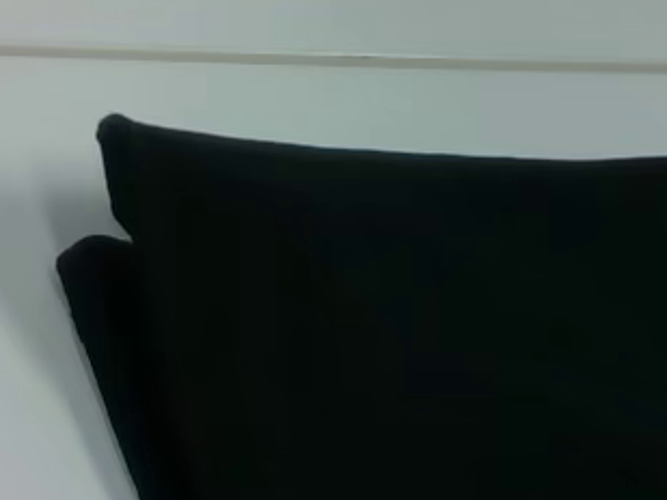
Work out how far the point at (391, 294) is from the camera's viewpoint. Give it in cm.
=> 28.2
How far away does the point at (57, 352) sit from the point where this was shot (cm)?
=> 26.0
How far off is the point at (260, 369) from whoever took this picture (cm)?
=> 25.8
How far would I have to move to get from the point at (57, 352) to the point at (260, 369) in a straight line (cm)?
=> 4.1
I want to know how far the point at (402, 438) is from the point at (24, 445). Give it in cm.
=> 7.3
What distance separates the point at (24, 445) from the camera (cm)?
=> 24.3
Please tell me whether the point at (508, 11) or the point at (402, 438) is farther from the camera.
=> point at (508, 11)
